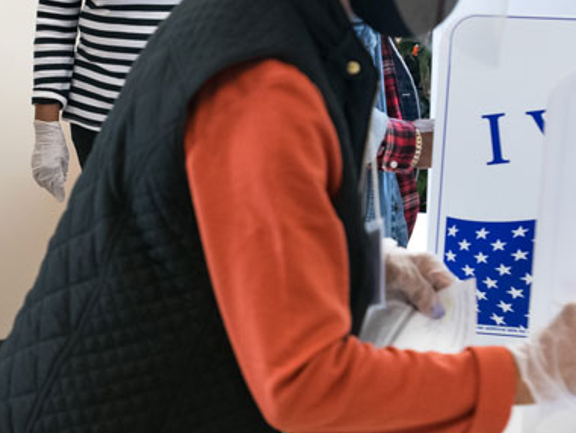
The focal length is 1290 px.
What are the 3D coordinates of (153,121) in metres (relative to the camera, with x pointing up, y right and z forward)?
(0.07, -0.10, 0.92)

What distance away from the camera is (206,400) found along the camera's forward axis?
99 cm

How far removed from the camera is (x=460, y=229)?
5.64ft

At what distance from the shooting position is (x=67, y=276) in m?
1.00

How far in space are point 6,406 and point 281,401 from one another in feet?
0.92

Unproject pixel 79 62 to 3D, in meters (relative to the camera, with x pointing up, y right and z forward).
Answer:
(0.32, -0.43, 2.62)

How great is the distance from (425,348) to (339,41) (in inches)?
13.5

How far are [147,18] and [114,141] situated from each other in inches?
63.4

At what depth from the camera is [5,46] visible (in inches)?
126

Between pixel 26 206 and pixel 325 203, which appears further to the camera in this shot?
pixel 26 206

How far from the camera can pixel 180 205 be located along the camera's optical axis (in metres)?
0.92

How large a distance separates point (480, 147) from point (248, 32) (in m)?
0.85

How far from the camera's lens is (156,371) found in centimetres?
98

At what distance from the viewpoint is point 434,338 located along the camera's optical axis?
123cm

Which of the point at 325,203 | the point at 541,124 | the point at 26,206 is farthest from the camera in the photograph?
the point at 26,206

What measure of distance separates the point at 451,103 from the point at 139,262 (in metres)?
0.82

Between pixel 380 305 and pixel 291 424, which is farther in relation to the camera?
pixel 380 305

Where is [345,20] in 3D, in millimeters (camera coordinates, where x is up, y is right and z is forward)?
(146, 42, 969)

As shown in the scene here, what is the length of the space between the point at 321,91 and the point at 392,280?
1.25 feet

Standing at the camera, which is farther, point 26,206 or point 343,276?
point 26,206

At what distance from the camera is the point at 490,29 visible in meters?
1.24

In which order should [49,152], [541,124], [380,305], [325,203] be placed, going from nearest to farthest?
[325,203]
[380,305]
[541,124]
[49,152]

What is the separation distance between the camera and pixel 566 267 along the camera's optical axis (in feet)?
3.93
